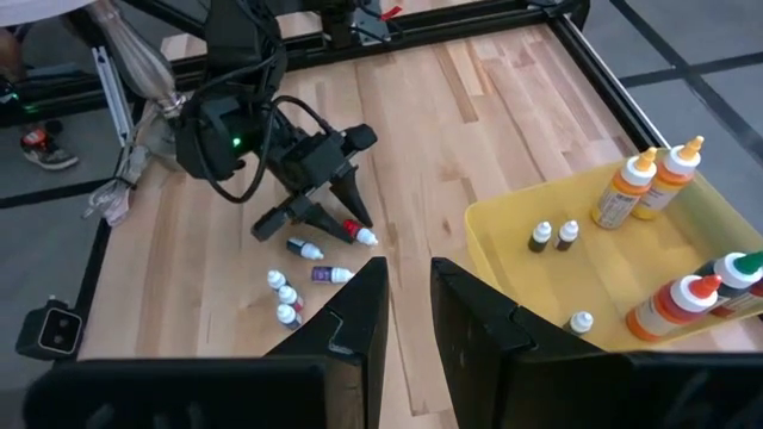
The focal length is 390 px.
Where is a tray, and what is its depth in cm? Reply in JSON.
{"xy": [597, 278], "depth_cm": 42.3}
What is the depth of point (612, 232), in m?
0.45
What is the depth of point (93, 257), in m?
0.51
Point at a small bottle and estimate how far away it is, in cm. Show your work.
Pixel: (632, 180)
Edge pixels: (614, 176), (639, 197)
Size in the image = √((639 − 614)² + (197 − 176)²) = 33 px
Actual size ≈ 3.2 cm
Depth = focal length × actual size / size in the image = 390 × 3.2 / 33 = 37.8 cm
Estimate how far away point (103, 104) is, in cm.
68.5
